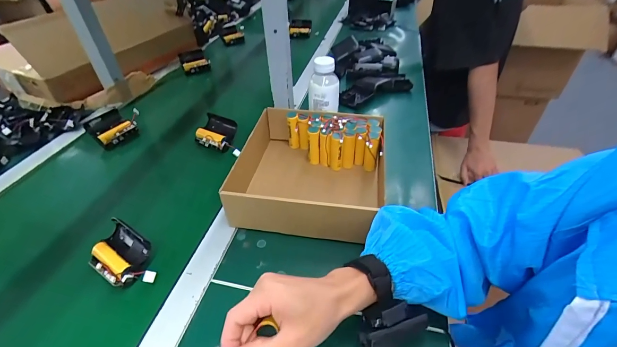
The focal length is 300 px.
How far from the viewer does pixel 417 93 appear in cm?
79.2

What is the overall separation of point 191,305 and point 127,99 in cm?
63.5

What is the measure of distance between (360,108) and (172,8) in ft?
2.346

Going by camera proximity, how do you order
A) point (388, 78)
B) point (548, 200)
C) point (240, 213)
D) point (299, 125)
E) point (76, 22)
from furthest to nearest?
1. point (388, 78)
2. point (76, 22)
3. point (299, 125)
4. point (240, 213)
5. point (548, 200)

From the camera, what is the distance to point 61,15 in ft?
2.141

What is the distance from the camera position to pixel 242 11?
1.507 metres

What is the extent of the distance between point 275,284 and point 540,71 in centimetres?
154.2

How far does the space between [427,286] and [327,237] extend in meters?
0.160

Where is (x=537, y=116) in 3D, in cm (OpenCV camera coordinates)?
(114.3, -28.5, 152.1)

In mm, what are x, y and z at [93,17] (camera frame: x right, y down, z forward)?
(-482, -349, 682)

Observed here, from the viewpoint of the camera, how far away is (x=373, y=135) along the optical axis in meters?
0.517

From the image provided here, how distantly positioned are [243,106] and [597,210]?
1.023 m

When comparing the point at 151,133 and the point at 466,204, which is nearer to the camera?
the point at 466,204

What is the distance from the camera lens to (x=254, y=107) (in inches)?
43.93

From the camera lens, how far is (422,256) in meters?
0.318

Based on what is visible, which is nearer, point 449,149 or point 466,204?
point 466,204

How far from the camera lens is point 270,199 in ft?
1.338

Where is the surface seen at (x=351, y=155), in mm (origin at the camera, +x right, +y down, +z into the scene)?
(75, -31, 534)

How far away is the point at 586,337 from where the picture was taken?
8.14 inches

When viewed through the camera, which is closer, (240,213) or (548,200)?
(548,200)

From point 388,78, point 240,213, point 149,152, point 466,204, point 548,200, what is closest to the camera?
point 548,200

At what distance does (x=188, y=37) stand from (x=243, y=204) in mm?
901

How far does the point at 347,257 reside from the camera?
422 mm
